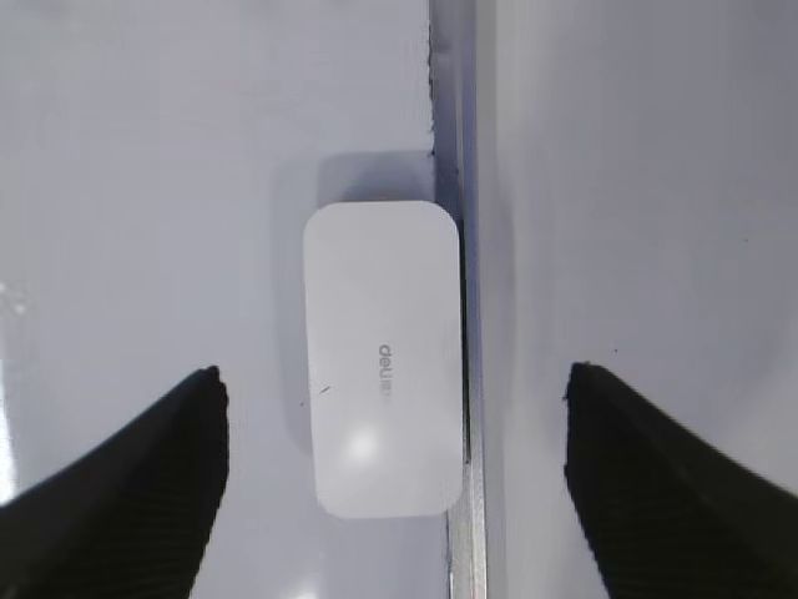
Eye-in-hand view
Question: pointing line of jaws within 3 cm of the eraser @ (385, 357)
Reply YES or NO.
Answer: NO

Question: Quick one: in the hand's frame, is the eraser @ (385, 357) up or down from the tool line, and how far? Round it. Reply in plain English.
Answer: Go 6 cm down.

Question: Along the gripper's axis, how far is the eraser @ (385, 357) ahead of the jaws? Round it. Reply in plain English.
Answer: 11 cm in the pointing direction.

